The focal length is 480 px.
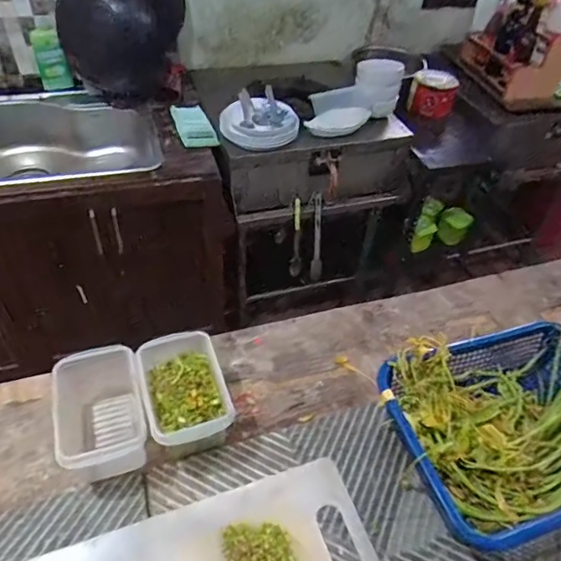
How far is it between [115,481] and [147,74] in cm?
117.8

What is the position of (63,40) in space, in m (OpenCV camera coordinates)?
(-0.653, -0.720, 1.449)

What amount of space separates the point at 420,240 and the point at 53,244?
1143 mm

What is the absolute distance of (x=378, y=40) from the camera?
1696 millimetres

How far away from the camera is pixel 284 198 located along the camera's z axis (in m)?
1.400

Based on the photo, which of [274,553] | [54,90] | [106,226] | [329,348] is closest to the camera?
[274,553]

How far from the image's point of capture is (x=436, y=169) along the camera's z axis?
1.364 m

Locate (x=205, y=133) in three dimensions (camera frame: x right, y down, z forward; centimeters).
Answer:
(-21.6, -42.4, 139.1)

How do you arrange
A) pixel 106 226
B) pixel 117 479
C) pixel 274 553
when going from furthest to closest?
pixel 106 226 → pixel 117 479 → pixel 274 553

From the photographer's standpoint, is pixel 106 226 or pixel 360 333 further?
pixel 106 226

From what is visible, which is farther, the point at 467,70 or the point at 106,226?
the point at 467,70

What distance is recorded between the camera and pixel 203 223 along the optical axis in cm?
141.2

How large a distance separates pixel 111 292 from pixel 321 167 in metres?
0.721

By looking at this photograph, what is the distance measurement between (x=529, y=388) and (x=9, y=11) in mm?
1652

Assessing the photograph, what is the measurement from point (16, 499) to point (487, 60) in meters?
1.625

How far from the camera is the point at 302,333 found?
0.837 meters

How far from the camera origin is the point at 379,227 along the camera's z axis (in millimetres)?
1621

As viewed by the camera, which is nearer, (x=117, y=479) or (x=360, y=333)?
(x=117, y=479)

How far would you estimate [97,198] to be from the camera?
4.224ft

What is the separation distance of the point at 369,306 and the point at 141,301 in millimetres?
835

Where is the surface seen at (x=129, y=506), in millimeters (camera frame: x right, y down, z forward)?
(-192, 287, 612)

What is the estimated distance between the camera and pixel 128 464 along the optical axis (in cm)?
64.3

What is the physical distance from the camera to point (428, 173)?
1.401 m
